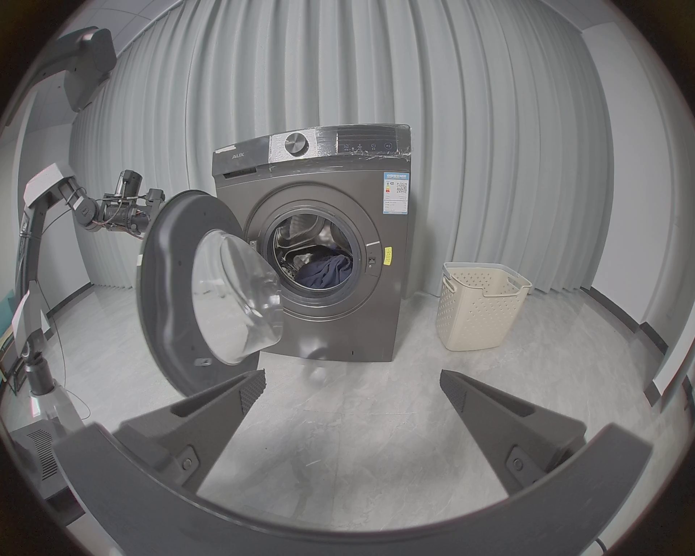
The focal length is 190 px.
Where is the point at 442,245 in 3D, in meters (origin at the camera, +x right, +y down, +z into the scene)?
(0.579, -0.194, 1.070)

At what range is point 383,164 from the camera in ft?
1.404

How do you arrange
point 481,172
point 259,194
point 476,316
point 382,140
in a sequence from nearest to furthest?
point 382,140
point 259,194
point 476,316
point 481,172

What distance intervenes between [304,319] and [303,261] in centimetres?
31.9

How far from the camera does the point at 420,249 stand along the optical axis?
1.089 m

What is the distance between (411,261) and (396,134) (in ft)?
2.572

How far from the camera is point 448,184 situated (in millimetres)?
914

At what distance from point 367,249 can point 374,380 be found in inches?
20.04

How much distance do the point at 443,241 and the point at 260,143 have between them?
3.450 ft

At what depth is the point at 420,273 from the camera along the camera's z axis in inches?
46.50

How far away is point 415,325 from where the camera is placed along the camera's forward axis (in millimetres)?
969

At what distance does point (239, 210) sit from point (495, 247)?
4.563 feet

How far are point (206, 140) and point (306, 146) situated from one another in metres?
0.985

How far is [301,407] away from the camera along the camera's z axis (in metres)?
0.573

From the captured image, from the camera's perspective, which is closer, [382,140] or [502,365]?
[382,140]

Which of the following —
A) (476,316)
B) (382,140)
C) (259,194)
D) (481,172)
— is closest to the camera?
(382,140)

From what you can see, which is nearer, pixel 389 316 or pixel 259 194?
pixel 259 194

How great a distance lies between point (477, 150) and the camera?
79.2 cm

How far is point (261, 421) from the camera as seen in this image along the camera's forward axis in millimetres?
511

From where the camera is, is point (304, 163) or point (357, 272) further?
point (357, 272)

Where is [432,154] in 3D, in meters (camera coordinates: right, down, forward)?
(0.470, -0.688, 0.878)

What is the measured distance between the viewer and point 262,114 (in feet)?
2.562

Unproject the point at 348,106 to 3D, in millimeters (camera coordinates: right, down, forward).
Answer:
(0, -880, 754)
